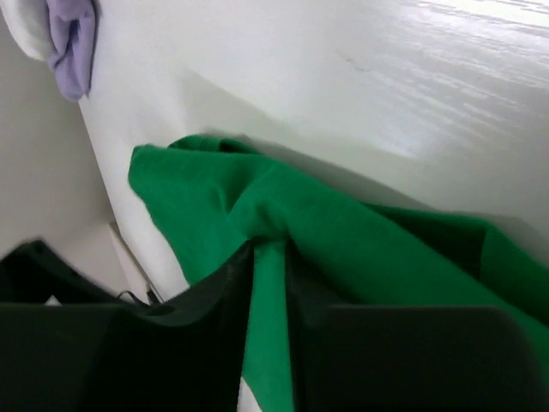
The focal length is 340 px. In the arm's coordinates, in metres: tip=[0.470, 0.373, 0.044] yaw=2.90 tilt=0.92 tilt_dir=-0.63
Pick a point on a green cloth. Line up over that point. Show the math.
Green cloth: at (212, 193)
Going straight down, the gripper lands at: (268, 246)
Error right in the picture ≈ -0.036 m
Error up in the picture ≈ 0.014 m
Picture right, in the arm's axes = (cos(yaw), sin(yaw)) = (cos(2.90), sin(2.90)) = (-0.971, 0.239)
Picture up, in the arm's axes = (-sin(yaw), cos(yaw)) = (-0.239, -0.971)
Move = error right · picture right + error up · picture up = -0.036 · (-0.971, 0.239) + 0.014 · (-0.239, -0.971) = (0.032, -0.022) m
Goal = tip + move = (0.470, 0.373) + (0.032, -0.022) = (0.502, 0.351) m
Length of the move = √(0.032² + (-0.022)²) = 0.039 m
Lined up already (within 0.02 m)? 0.039 ≥ 0.02, so no
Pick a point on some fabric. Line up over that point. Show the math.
Fabric: at (71, 16)
Going straight down, the gripper lands at: (268, 246)
Error right in the picture ≈ -0.258 m
Error up in the picture ≈ 0.080 m
Picture right, in the arm's axes = (cos(yaw), sin(yaw)) = (cos(2.90), sin(2.90)) = (-0.971, 0.239)
Picture up, in the arm's axes = (-sin(yaw), cos(yaw)) = (-0.239, -0.971)
Move = error right · picture right + error up · picture up = -0.258 · (-0.971, 0.239) + 0.080 · (-0.239, -0.971) = (0.231, -0.139) m
Goal = tip + move = (0.470, 0.373) + (0.231, -0.139) = (0.701, 0.234) m
Length of the move = √(0.231² + (-0.139)²) = 0.270 m
Lined up already (within 0.02 m)? 0.270 ≥ 0.02, so no
